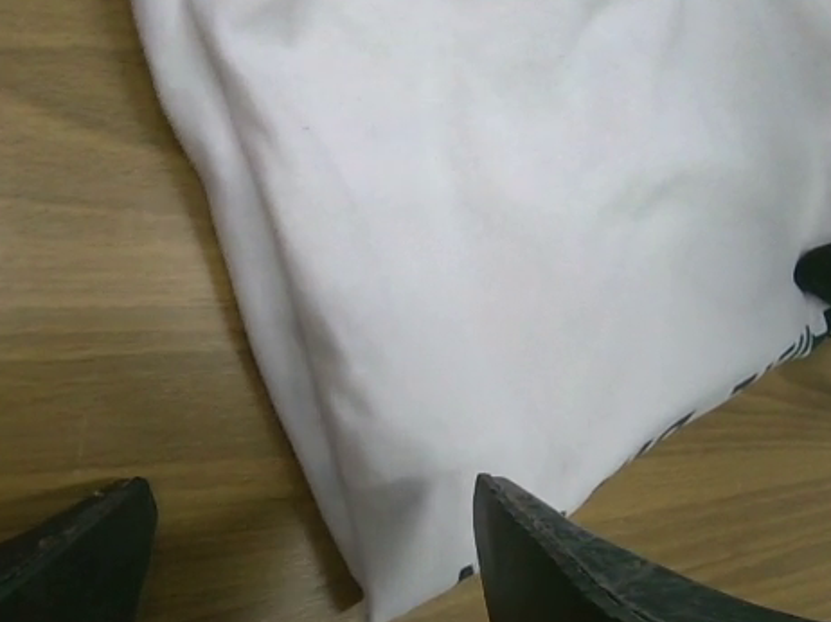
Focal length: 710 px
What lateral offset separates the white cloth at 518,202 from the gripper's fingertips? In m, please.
0.054 meters right, approximately.
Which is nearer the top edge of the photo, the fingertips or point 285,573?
The fingertips are nearer the top of the photo than point 285,573.
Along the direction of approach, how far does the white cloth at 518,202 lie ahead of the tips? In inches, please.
3.0 inches from the fingertips.
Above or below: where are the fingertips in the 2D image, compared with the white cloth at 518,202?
The fingertips appear below the white cloth at 518,202 in the 2D image.
